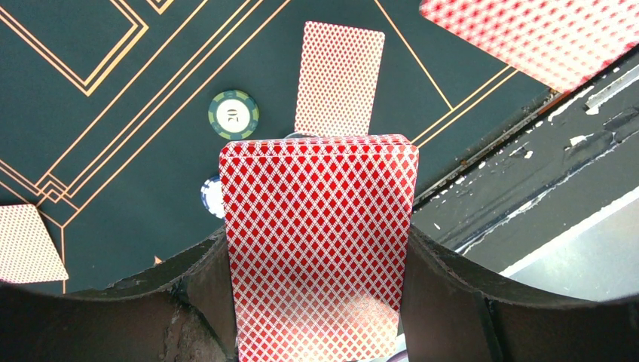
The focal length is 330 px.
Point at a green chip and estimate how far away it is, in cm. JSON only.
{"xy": [233, 112], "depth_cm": 26.5}
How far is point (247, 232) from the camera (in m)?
0.11
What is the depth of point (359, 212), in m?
0.11
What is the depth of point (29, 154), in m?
0.28
